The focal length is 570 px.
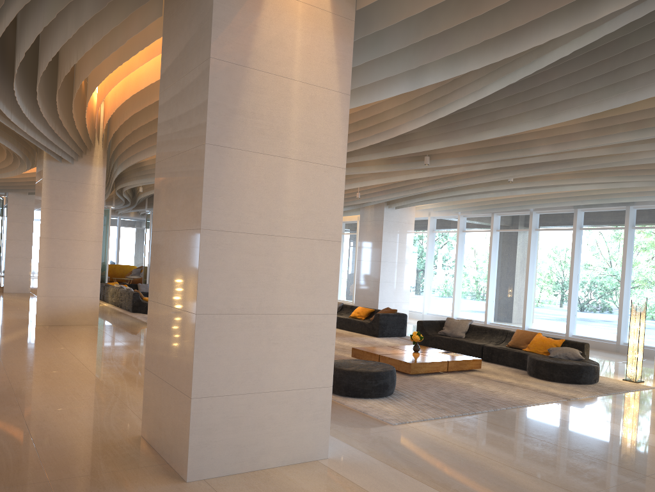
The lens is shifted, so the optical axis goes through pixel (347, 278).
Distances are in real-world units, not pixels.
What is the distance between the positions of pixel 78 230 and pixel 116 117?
3373 mm

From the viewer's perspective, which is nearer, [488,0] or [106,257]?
[488,0]

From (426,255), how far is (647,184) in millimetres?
9106

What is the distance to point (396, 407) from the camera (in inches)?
269

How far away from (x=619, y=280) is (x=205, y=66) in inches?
490

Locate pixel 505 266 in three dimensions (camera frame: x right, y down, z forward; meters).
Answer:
(4.66, -0.35, 16.74)

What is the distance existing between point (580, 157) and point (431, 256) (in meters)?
10.8

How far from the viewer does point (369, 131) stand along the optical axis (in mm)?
8313

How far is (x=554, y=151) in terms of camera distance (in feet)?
27.1

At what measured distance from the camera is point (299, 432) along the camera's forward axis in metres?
4.73

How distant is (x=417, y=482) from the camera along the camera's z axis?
449 cm

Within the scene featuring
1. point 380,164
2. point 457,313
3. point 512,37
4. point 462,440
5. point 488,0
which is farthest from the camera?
point 457,313

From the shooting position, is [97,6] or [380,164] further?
[380,164]

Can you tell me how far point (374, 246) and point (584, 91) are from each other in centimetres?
1168

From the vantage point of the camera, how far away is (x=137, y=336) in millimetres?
11495

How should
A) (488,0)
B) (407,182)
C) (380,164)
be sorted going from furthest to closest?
(407,182) > (380,164) > (488,0)

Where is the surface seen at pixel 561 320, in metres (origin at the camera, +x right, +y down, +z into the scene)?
(5.72, 1.11, 15.10)

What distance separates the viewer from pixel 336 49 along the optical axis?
4.74 meters

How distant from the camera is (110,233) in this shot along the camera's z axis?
2910 centimetres

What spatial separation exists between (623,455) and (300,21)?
4.95 m

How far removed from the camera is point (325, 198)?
15.6 feet

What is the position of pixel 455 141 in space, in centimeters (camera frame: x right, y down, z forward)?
(157, -197, 818)

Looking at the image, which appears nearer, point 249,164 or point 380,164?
point 249,164
